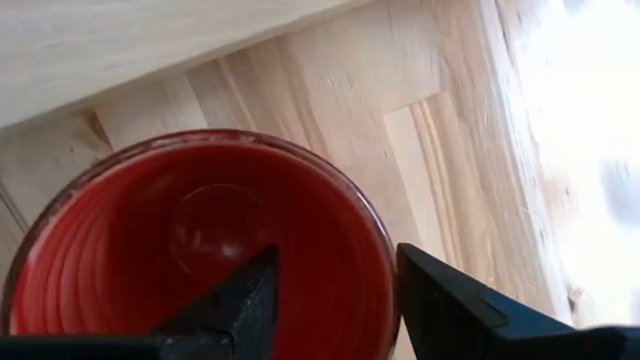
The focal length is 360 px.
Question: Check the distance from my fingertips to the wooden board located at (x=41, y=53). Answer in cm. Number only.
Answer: 11.8

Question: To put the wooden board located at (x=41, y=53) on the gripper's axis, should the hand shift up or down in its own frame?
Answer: up

